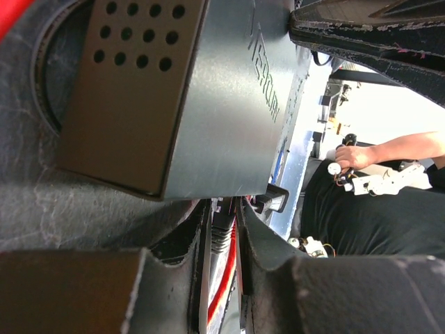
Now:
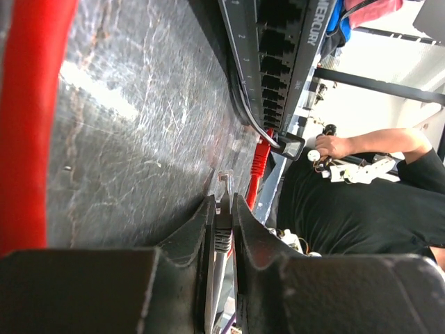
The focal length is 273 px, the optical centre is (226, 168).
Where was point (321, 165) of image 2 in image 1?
[343, 178]
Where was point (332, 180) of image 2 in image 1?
[356, 193]
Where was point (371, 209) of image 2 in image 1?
[400, 221]
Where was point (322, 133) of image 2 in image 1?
[342, 144]
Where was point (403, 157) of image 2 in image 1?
[433, 162]
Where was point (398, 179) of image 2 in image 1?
[430, 185]
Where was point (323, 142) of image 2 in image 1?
[343, 153]
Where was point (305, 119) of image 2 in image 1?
[320, 134]
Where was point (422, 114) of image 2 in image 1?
out of view
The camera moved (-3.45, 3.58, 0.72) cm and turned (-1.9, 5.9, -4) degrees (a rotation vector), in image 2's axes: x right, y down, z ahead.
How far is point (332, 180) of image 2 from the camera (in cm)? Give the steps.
Same point in image 1: (356, 193)
Lens distortion: small
Without the rotation = (356, 193) rotated by (1.9, -5.9, 4) degrees = (321, 191)
Disparity in x = 321 - 332 = -11 px
Pixels from centre = 321 - 226 = 95 px
Depth = (focal length * move right - pixels from centre * move ahead) / disparity = (273 * (-3.45) - 95 * 0.72) / (-11) = (-941.85 - 68.4) / (-11) = -1010.25 / (-11) = 91.8 cm
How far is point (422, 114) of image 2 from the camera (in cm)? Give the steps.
Same point in image 1: out of view, so can't triangulate
Depth: about 387.6 cm
